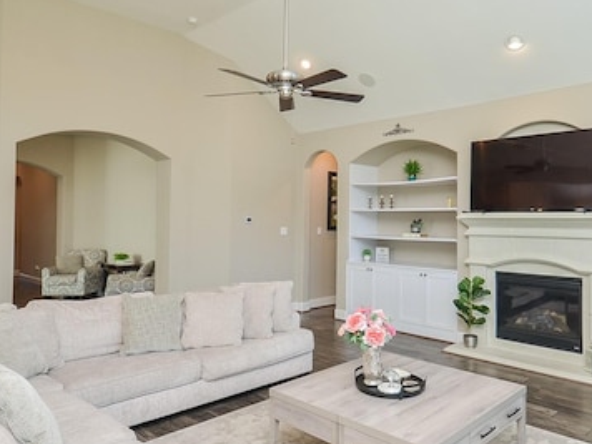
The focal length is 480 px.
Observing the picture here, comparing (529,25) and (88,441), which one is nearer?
(88,441)

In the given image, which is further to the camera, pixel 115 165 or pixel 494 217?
pixel 115 165

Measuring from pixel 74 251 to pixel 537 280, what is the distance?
321 inches

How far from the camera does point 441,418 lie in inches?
93.7

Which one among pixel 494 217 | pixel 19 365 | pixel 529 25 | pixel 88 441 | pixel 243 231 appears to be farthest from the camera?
pixel 243 231

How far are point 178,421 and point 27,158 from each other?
7895mm

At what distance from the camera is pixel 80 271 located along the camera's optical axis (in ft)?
28.4

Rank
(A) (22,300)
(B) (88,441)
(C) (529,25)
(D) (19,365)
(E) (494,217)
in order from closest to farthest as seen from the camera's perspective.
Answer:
(B) (88,441) → (D) (19,365) → (C) (529,25) → (E) (494,217) → (A) (22,300)

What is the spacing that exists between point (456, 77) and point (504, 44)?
2.42ft

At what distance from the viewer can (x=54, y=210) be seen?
1086 cm

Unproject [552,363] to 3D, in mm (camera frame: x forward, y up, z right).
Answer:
(4522, -1429, 2599)

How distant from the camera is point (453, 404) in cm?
253

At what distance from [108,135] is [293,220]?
288cm

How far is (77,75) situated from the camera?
19.5 feet

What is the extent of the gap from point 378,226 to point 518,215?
266 centimetres

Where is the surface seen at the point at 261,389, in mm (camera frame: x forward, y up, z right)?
(4089, -1420, -264)

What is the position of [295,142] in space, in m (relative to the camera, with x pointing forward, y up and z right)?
(7.76, 1.26, 0.03)

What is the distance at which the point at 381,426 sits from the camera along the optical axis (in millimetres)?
2323

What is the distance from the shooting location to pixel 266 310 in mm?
4228

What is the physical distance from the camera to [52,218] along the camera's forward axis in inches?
428

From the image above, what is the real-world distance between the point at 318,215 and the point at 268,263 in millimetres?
1296

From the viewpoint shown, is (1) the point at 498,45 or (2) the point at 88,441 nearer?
(2) the point at 88,441

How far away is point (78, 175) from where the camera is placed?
407 inches
